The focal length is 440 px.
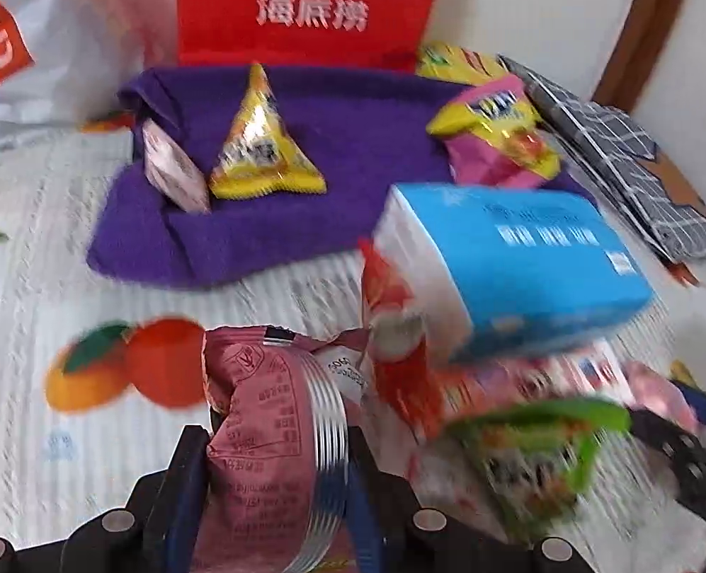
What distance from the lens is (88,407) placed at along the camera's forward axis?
157mm

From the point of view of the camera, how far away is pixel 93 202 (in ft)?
0.78

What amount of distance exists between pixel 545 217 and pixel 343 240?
11.4cm

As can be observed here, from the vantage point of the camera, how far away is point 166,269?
18.3 cm

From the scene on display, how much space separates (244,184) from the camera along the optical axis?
256 millimetres

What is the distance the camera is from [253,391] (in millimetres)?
115

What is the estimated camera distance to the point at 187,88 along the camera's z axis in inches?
12.60

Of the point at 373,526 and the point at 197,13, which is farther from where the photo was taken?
the point at 197,13

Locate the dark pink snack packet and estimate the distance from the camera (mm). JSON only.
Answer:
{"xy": [272, 460], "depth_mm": 100}

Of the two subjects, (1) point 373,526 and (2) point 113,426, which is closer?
(1) point 373,526

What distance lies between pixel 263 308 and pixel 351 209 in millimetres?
69

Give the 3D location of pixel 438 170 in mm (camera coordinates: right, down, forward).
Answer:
(70, -92, 334)

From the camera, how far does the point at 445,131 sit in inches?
11.83

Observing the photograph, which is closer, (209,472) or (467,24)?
(209,472)

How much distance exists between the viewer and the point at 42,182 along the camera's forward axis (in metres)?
0.24

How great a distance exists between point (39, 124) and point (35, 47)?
2.99 inches

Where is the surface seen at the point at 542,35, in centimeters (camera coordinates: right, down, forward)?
(29.5, -36.9, 52.1)

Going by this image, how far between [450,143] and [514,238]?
0.14 m
